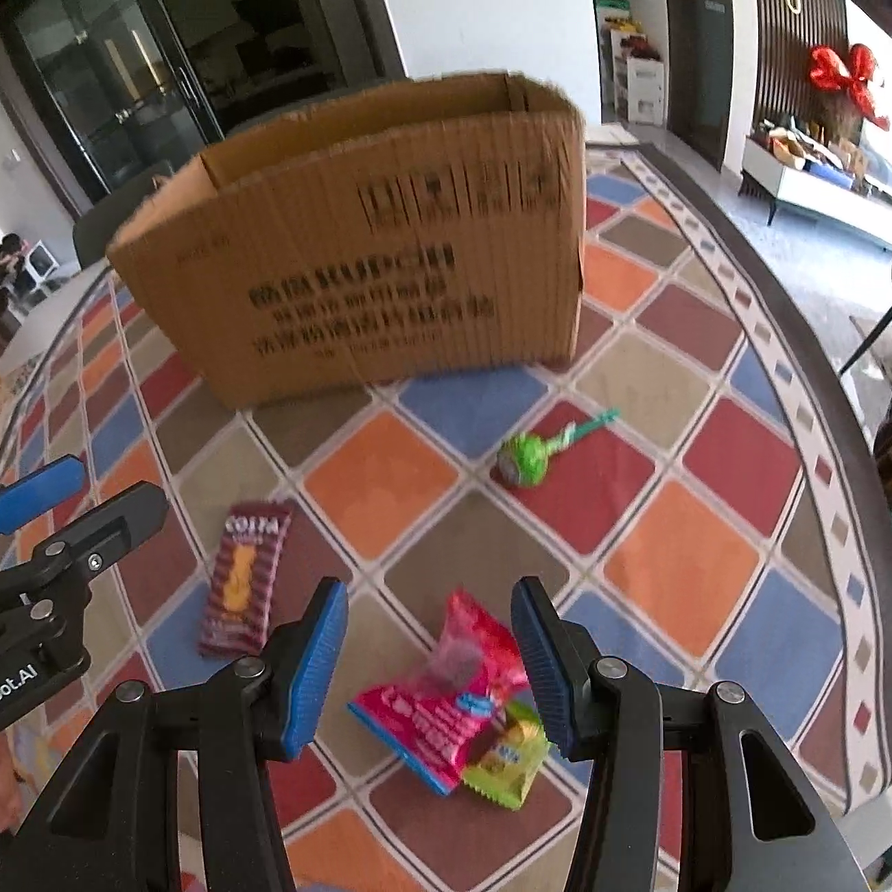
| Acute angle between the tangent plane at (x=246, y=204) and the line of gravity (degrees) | 1 |
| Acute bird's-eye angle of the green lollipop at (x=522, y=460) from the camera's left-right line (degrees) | 29 |
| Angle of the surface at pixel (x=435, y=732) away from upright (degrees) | 78 |
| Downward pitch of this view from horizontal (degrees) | 58 |
